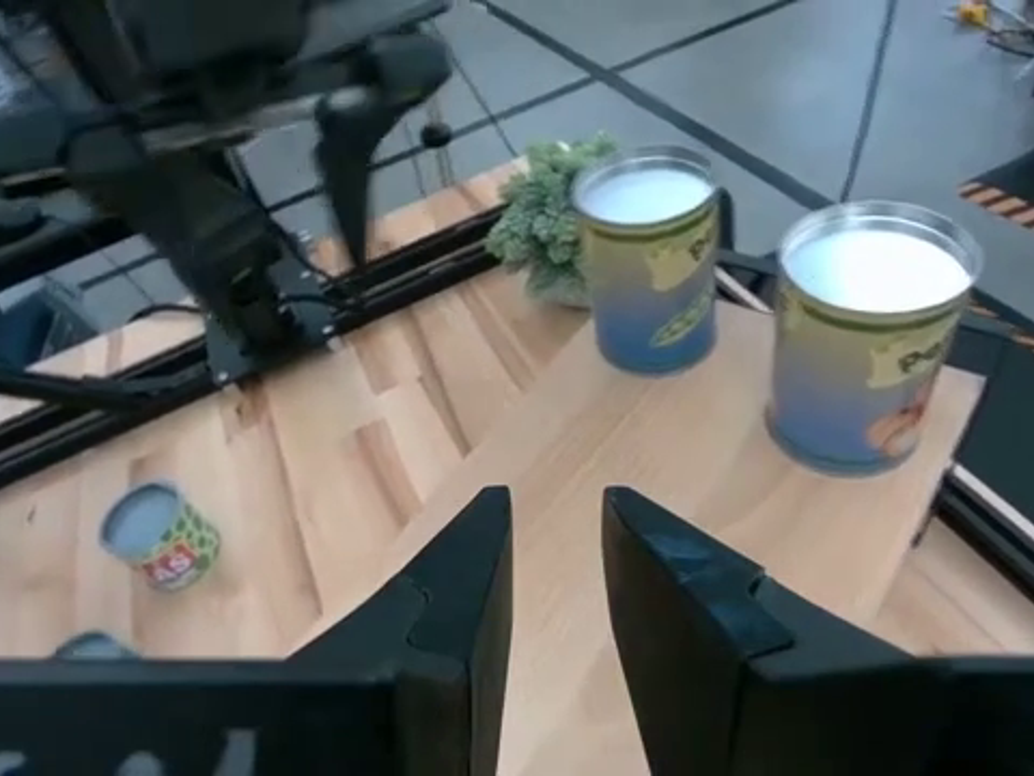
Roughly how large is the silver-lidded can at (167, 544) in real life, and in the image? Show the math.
Physical span ≈ 8.3 cm
Opposite edges: (121, 499), (199, 576)
Span in pixels = sqrt((199 - 121)^2 + (576 - 499)^2) = 110 px
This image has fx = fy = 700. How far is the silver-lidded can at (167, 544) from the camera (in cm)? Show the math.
Depth = focal length * physical span / span in pixels = 700 * 8.3 / 110 = 52.8 cm
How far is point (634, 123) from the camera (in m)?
2.565
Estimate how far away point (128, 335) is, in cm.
78.3
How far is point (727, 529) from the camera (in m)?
0.309
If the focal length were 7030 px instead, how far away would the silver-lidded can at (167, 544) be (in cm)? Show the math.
Depth = focal length * physical span / span in pixels = 7030 * 8.3 / 110 = 530.4 cm
